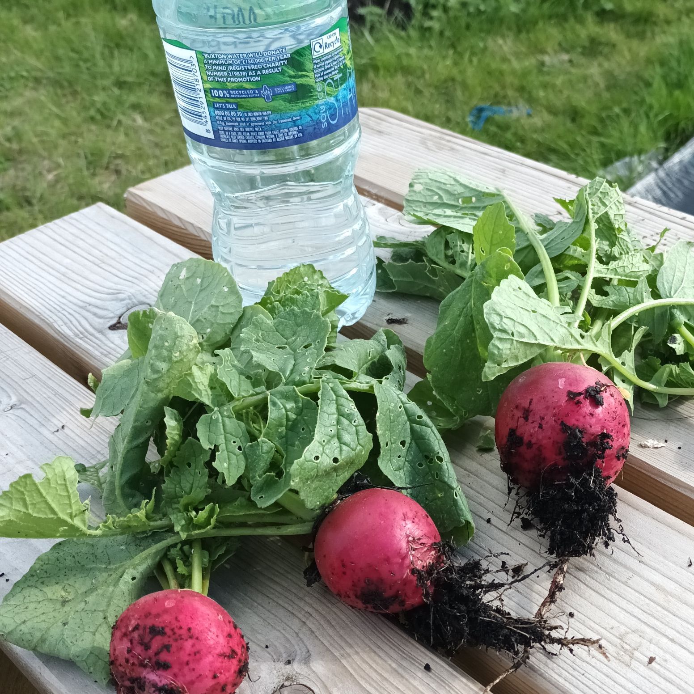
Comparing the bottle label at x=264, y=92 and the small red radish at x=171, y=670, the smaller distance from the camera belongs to the small red radish.
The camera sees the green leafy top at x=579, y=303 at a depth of 493 mm.
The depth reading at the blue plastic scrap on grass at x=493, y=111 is 974 mm.
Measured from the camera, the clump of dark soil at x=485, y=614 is 435 mm away.
